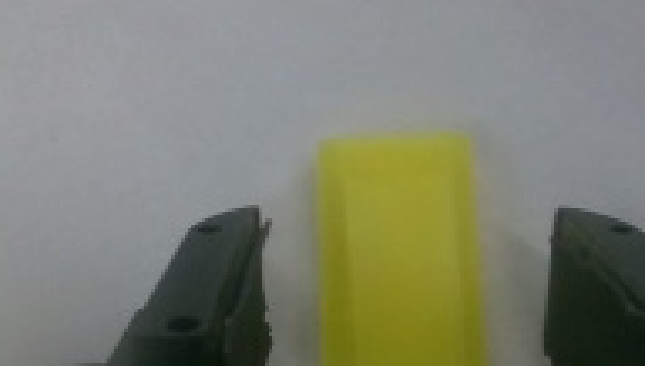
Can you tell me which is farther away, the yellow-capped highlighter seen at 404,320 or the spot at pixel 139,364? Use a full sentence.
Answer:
Between the yellow-capped highlighter seen at 404,320 and the spot at pixel 139,364, the one lying at greater depth is the yellow-capped highlighter seen at 404,320.
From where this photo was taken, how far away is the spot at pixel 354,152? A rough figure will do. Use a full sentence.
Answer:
From where the picture was taken, the spot at pixel 354,152 is about 110 millimeters away.
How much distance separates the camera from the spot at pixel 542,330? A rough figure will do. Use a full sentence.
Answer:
The distance between the lens and the spot at pixel 542,330 is 114 millimeters.
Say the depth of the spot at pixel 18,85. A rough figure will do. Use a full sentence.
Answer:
The distance between the lens and the spot at pixel 18,85 is 125 millimeters.
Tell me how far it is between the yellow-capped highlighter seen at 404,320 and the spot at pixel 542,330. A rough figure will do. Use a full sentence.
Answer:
The straight-line distance between the yellow-capped highlighter seen at 404,320 and the spot at pixel 542,330 is 24 millimeters.
